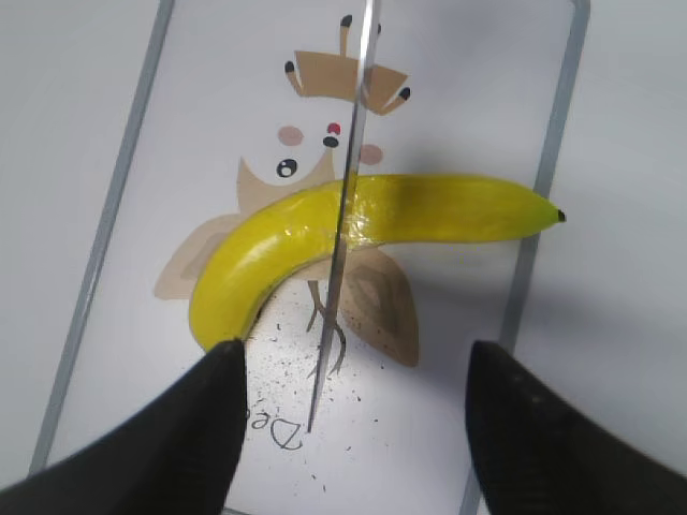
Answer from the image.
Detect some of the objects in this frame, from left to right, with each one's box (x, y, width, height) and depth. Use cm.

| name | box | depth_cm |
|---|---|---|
| white cutting board | [50, 0, 522, 515] | 27.5 |
| yellow banana | [189, 175, 376, 176] | 23.8 |

